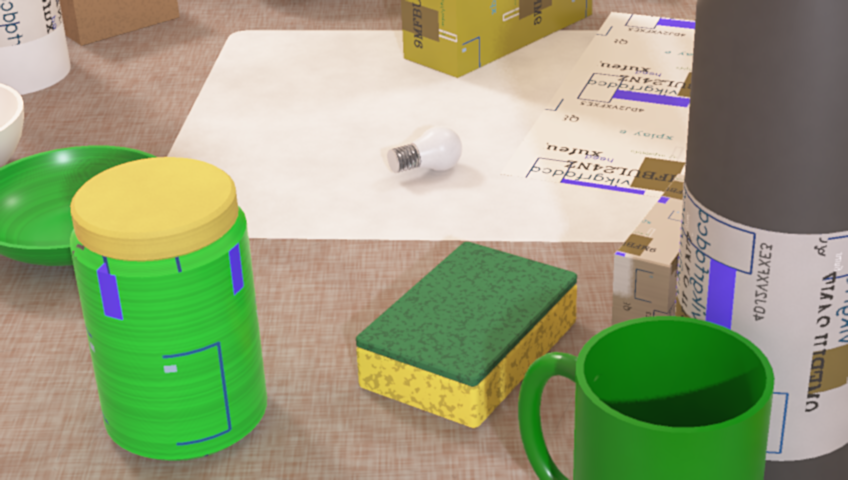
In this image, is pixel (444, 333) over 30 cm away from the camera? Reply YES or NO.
YES
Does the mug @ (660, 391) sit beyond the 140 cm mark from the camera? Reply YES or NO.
NO
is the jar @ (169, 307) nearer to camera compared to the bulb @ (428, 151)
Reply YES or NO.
YES
